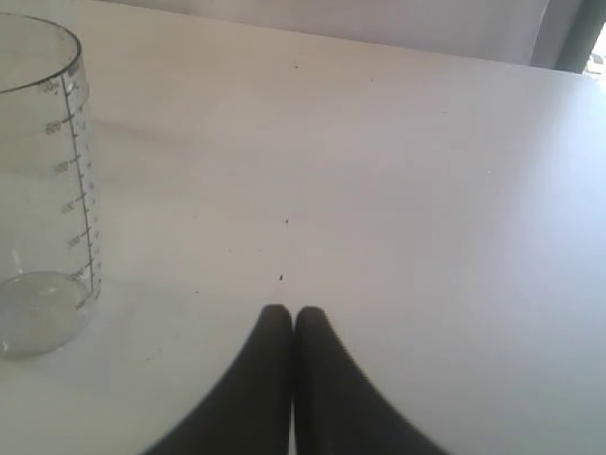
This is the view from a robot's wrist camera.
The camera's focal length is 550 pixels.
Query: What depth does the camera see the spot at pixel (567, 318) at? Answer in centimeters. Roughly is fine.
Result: 32cm
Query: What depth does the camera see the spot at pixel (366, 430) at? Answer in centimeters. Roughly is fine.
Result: 7cm
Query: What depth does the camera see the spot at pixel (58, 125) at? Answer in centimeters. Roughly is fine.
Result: 20cm
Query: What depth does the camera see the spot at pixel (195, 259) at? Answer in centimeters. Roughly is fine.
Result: 32cm
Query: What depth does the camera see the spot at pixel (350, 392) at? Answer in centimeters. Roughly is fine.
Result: 9cm
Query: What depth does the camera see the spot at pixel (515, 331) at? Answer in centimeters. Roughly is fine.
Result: 30cm
